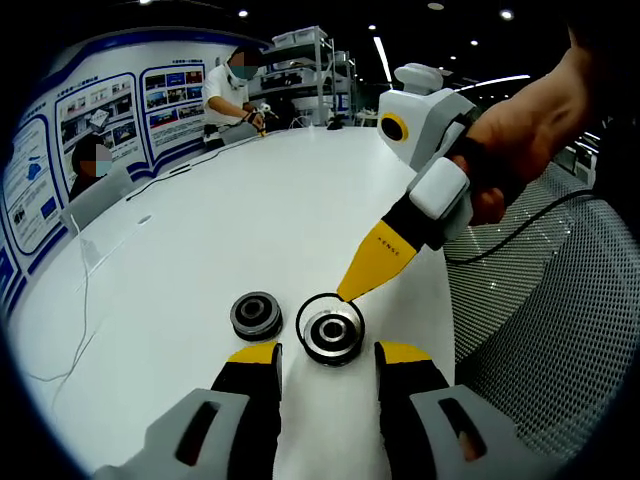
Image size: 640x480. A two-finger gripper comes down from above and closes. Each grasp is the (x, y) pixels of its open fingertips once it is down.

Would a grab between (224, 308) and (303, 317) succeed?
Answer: Yes

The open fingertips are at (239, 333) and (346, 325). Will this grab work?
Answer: No

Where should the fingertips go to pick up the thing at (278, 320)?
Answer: [[224, 336], [290, 303]]

